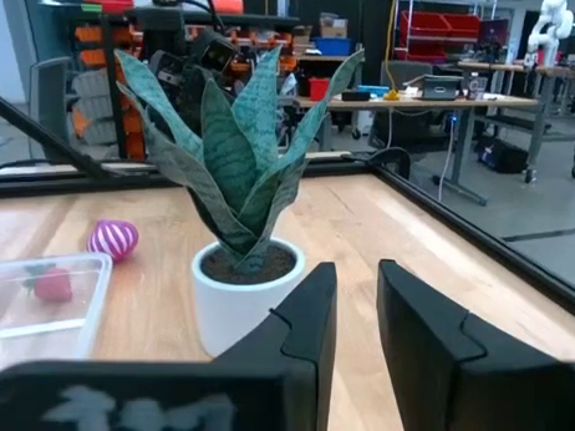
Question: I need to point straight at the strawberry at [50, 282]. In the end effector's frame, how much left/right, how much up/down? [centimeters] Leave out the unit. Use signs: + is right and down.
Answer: [-27, 15]

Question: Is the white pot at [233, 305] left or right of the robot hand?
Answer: left

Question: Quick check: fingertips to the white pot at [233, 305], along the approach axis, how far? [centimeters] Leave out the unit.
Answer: 17

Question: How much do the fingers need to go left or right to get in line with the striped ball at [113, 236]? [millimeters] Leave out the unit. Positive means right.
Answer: -245

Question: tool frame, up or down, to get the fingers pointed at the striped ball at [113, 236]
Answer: down

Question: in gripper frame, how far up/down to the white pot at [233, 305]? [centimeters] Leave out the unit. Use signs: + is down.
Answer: 12

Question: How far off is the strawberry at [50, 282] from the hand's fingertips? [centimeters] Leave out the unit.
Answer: 39

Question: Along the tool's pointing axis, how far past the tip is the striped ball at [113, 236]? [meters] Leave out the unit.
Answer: 0.32

